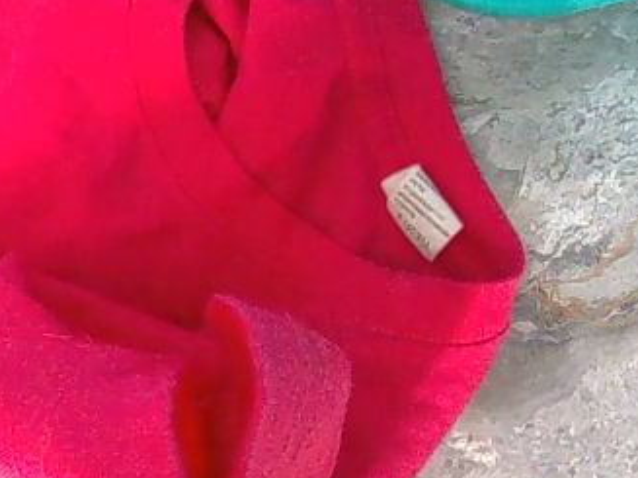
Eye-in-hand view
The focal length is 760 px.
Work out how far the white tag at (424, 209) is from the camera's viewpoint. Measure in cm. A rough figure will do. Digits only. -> 25
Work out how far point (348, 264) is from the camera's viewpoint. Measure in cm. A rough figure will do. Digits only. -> 25
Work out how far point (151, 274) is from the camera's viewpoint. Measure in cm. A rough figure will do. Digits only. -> 27
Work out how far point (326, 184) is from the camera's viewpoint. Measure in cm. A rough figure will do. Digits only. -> 26
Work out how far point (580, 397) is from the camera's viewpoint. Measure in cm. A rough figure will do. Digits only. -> 24
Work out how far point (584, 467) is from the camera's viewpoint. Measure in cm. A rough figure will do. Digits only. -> 24
